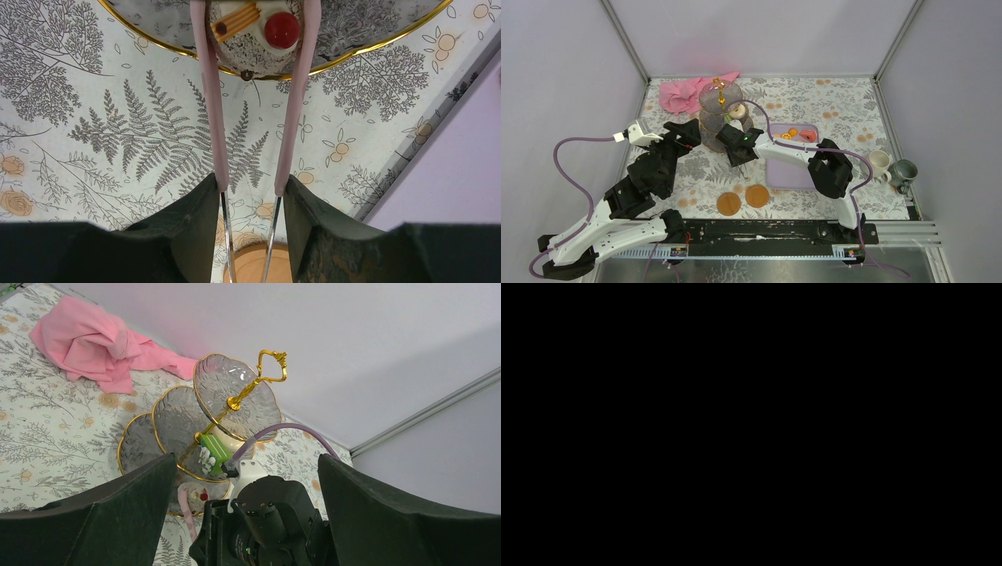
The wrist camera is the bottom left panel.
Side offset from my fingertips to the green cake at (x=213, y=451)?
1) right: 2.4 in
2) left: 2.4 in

2

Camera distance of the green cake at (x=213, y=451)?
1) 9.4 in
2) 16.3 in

2

